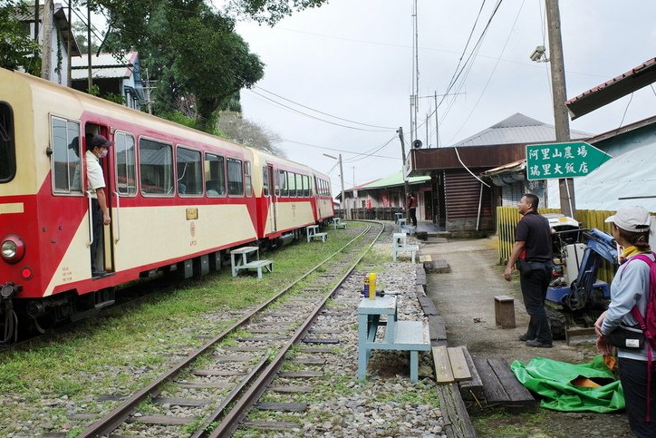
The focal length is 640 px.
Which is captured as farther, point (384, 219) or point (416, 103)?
point (384, 219)

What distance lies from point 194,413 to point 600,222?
727cm

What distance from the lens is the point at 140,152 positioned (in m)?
9.28

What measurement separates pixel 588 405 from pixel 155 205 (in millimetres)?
6702

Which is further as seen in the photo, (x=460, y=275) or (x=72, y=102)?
(x=460, y=275)

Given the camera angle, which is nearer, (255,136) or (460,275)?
(460,275)

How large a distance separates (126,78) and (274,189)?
18.2m

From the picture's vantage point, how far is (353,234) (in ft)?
95.8

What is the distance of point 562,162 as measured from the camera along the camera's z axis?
8.21 meters

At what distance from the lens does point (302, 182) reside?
24.5m

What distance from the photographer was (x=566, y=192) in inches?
400

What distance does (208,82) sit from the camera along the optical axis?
2097cm

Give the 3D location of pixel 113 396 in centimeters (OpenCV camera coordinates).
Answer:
(-192, 159, 560)

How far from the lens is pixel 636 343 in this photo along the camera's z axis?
12.1ft

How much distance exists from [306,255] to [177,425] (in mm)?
13677

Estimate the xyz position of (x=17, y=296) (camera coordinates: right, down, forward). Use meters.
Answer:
(-3.26, 0.81, 6.48)

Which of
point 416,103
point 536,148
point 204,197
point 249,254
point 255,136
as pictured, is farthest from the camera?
point 255,136

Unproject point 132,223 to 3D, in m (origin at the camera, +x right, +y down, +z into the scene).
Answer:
(-2.78, 0.06, 8.87)

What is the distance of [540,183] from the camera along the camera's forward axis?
17.6m

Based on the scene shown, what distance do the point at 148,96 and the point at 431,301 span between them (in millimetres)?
30311

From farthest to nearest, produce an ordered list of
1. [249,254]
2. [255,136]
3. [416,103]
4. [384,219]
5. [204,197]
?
1. [255,136]
2. [384,219]
3. [416,103]
4. [249,254]
5. [204,197]

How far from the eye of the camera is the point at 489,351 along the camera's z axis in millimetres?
7424

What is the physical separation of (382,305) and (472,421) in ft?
4.90
